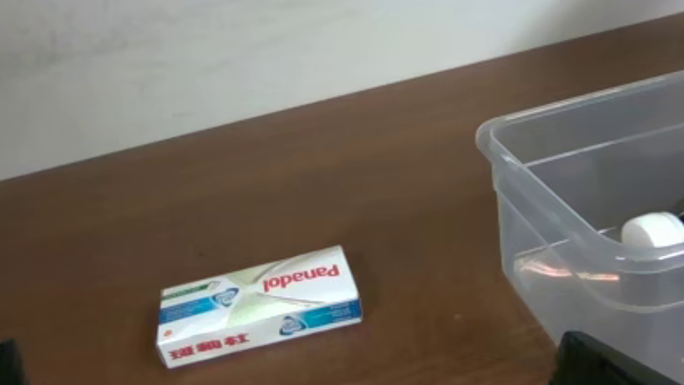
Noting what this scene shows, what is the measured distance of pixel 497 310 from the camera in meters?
0.330

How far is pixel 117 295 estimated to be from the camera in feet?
1.299

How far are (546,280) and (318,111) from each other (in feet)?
1.235

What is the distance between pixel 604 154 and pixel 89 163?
0.524 meters

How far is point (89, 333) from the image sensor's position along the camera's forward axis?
36.6cm

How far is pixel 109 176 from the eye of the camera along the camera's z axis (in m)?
0.566

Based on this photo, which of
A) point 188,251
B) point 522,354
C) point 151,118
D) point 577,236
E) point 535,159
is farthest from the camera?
point 151,118

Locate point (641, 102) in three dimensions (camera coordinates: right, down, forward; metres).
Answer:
(0.170, -0.052, 0.323)

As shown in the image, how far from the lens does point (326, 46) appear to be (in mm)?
610

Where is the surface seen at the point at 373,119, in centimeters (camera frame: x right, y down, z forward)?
(3.2, -7.7, 57.6)

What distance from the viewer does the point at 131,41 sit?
1.844 feet

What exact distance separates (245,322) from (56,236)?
0.265 m

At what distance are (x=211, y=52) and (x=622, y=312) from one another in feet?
1.580

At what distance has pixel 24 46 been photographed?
21.26 inches

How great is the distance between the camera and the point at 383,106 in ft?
1.957

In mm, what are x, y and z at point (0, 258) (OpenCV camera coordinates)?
(-308, 60, 465)

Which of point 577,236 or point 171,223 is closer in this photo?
point 577,236

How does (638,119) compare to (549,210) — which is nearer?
(549,210)

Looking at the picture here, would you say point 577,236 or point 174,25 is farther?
point 174,25

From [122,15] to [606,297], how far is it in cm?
51.5

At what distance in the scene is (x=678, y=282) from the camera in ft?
0.733

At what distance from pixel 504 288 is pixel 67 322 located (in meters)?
0.301

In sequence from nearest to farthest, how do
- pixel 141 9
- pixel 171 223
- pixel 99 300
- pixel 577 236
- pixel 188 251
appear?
pixel 577 236 < pixel 99 300 < pixel 188 251 < pixel 171 223 < pixel 141 9
